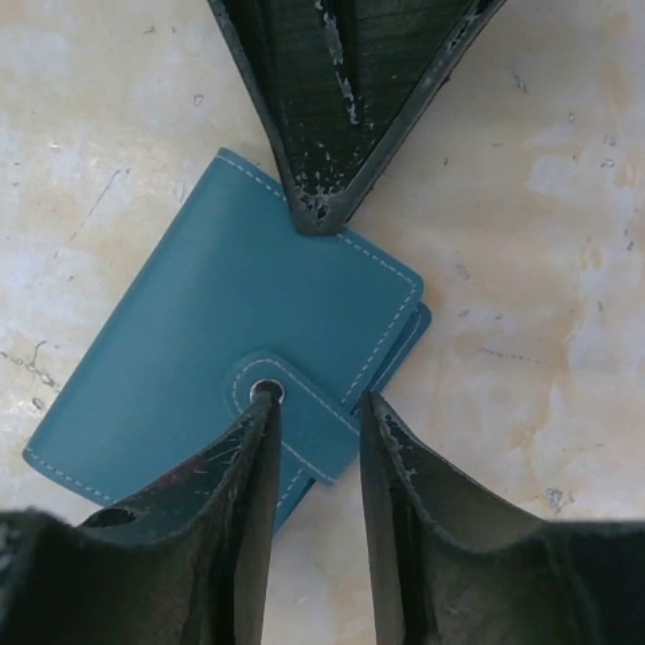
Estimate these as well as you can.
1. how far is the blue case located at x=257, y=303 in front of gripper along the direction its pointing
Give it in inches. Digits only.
1.2
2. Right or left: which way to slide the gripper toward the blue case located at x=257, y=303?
left
